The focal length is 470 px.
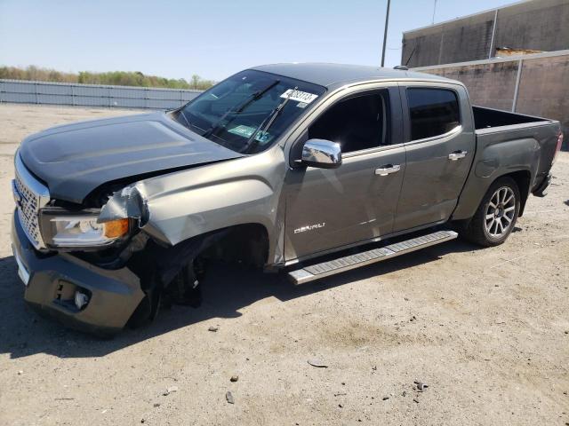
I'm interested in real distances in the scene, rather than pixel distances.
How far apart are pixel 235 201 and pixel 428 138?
2177 millimetres

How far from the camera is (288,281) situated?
14.4 feet

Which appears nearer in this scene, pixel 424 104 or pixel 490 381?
pixel 490 381

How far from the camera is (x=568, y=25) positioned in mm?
28297

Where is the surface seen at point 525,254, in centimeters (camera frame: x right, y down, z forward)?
(279, 48, 547)

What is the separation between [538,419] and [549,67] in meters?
20.5

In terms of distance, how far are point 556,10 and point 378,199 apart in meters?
32.0

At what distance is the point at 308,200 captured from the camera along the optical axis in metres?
3.70

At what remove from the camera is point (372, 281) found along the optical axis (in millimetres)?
4523

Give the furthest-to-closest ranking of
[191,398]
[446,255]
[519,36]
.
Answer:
[519,36] > [446,255] > [191,398]

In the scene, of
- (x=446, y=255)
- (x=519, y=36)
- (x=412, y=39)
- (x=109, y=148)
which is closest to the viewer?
(x=109, y=148)

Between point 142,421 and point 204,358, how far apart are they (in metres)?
0.67

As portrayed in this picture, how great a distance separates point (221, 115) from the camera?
413 centimetres

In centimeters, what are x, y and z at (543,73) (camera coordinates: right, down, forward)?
(1083, -585, 1981)

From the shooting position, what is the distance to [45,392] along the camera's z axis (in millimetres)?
2752

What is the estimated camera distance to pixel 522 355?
346cm

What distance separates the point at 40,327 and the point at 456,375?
290cm

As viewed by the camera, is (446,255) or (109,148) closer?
(109,148)

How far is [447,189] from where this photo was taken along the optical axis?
473 cm

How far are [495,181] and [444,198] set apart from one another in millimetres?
916

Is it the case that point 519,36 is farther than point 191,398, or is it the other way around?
point 519,36

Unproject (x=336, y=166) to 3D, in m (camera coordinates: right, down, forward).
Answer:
(0.38, -0.34, 3.46)

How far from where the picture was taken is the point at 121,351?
3.19m
